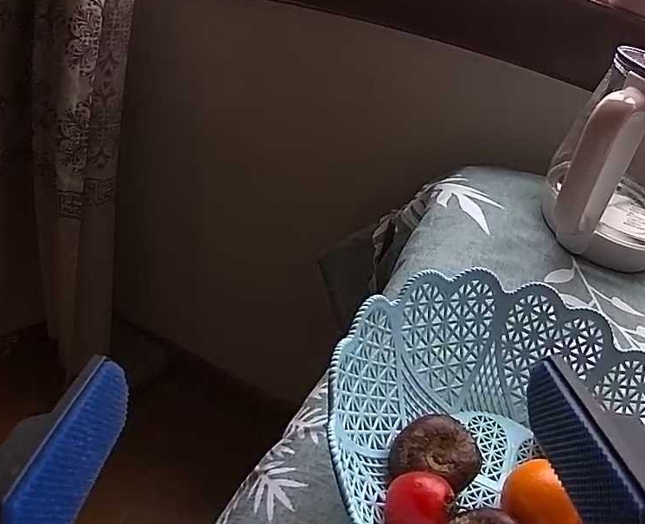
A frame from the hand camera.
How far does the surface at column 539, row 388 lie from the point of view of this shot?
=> 110 mm
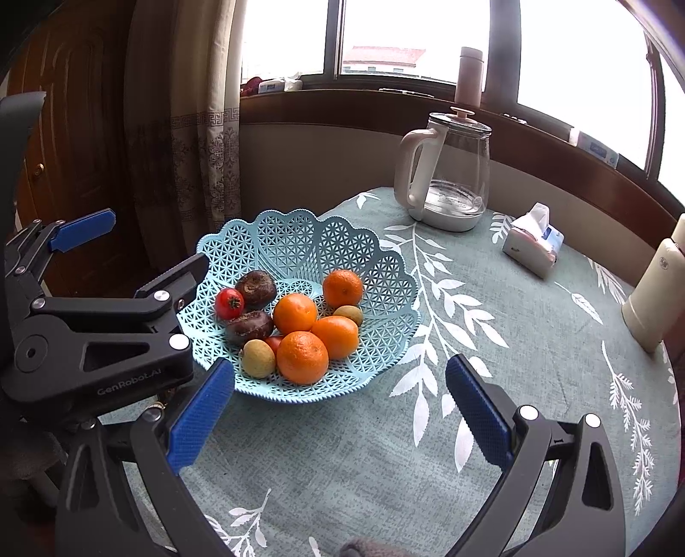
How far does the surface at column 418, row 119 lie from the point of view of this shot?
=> 534 mm
